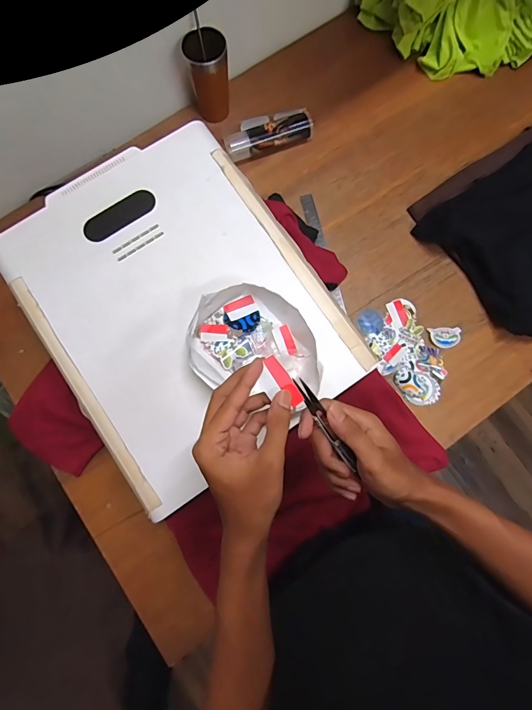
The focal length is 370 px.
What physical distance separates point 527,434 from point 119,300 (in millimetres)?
1641

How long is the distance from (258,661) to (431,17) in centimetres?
110.0

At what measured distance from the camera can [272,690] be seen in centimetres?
33.3

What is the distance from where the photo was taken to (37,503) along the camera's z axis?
142.3 centimetres

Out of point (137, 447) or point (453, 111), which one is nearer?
point (137, 447)

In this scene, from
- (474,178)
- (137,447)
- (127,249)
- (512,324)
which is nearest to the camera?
(137,447)

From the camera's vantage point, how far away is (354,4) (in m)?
0.848

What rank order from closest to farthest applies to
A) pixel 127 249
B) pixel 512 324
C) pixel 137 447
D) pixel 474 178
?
pixel 137 447
pixel 127 249
pixel 512 324
pixel 474 178

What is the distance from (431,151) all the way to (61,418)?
921mm

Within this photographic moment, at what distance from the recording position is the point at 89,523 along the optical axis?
2.167 ft

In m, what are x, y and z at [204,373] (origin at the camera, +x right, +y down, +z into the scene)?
(-0.083, 0.025, 0.504)

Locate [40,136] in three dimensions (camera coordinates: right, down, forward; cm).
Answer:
(-49.0, -47.5, 81.3)

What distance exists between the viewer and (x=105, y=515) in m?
0.666

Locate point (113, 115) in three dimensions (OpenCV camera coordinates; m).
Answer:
(-0.335, -0.525, 0.820)

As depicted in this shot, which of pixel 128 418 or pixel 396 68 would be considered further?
pixel 396 68

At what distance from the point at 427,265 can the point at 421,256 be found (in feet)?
0.072

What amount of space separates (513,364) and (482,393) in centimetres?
8.4

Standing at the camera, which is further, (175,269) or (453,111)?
(453,111)

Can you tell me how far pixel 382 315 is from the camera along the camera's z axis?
0.745 metres

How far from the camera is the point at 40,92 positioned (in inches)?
30.16

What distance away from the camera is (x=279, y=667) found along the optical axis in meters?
0.347

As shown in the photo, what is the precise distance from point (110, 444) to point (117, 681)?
0.588 meters

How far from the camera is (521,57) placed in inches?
32.27
